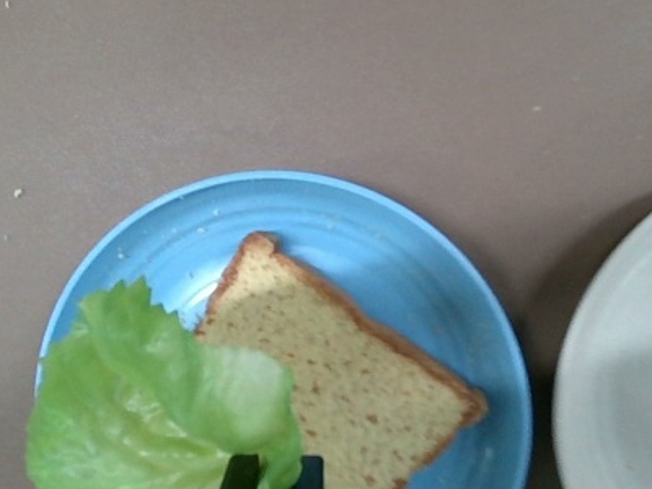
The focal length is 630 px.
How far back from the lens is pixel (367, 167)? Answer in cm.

about 26.9cm

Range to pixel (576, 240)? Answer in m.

about 0.263m

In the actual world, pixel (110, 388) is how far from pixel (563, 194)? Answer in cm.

about 19.3cm

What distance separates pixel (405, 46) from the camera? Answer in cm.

about 26.4cm

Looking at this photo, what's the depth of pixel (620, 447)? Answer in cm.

about 25.8cm

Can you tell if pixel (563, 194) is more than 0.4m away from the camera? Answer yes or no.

no

